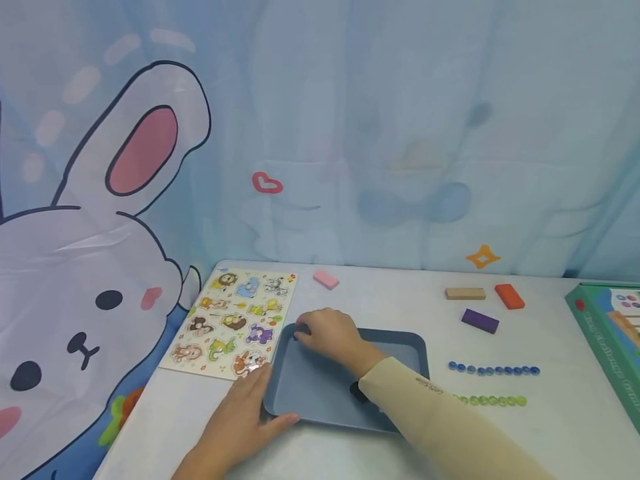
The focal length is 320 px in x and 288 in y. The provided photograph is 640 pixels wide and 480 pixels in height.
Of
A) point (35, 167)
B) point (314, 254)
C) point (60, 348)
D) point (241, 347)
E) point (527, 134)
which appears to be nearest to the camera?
point (35, 167)

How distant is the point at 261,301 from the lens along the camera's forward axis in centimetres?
73.7

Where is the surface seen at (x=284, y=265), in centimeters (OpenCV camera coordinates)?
(-9.2, 7.4, 81.5)

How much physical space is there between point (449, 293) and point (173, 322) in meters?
0.60

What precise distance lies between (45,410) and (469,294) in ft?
2.46

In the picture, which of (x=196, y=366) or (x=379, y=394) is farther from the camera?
(x=196, y=366)

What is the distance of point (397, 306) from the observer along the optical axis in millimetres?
683

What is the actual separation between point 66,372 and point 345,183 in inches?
22.56

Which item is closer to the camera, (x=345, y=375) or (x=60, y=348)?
(x=60, y=348)

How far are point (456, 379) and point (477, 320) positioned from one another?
13.9 cm

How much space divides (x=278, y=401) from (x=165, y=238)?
1.281ft

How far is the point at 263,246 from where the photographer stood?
2.637ft

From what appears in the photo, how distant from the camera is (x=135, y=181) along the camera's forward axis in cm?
49.1

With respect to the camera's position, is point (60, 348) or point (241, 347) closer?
point (60, 348)

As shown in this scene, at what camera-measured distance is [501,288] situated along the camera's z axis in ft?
2.29

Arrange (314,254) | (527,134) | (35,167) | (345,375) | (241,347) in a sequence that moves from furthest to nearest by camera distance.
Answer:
1. (314,254)
2. (241,347)
3. (345,375)
4. (527,134)
5. (35,167)

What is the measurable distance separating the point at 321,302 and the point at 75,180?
51.5 centimetres

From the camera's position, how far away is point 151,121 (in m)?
0.50

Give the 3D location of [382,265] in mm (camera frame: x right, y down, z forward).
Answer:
(151, 69, 784)

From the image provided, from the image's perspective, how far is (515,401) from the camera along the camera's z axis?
53.0 centimetres

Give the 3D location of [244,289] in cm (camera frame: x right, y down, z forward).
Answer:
(-18.5, 13.5, 77.1)

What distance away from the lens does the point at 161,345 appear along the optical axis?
2.110ft

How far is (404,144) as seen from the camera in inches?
21.80
